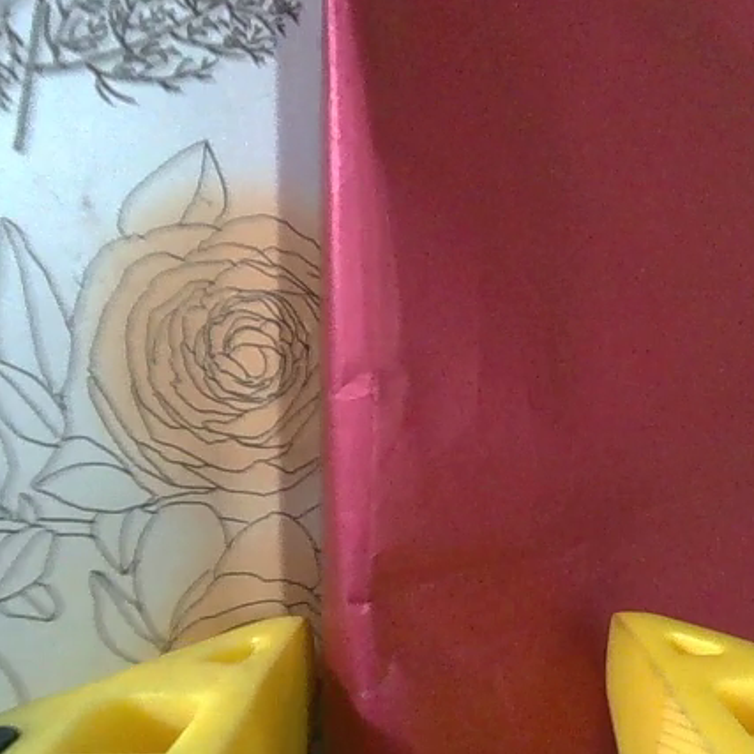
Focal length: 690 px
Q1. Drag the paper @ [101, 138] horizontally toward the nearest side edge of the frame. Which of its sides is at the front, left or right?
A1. left

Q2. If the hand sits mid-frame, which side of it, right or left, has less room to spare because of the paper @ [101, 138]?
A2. left

